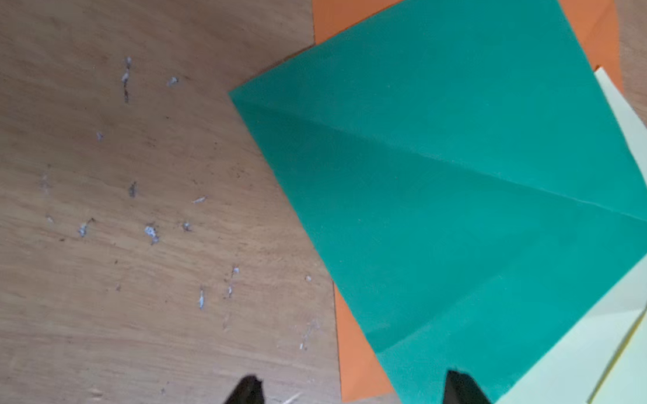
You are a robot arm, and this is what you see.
Question: What's the camera's distance to the surface at [616, 333]? Measure in cm.
Answer: The depth is 22.4 cm.

Question: What's the distance to the surface at [20, 213] from the camera position? Measure in cm.
Answer: The depth is 16.3 cm.

Question: i need the depth for the surface at [79, 217]
Measure in cm.
Answer: Looks like 16.7 cm.

Question: depth of the surface at [590, 49] relative to the surface at [314, 27], how much more
Measure in cm.
Answer: The surface at [590, 49] sits 3.5 cm further back.

Question: depth from camera for the surface at [629, 78]
Measure in cm.
Answer: Approximately 22.9 cm.

Question: Let me know the depth of the surface at [436, 98]. Measure in cm.
Answer: 20.0 cm, roughly.

Question: The surface at [314, 27] to the surface at [20, 213], how far? Measure in cm.
Answer: Roughly 14.4 cm in a straight line.

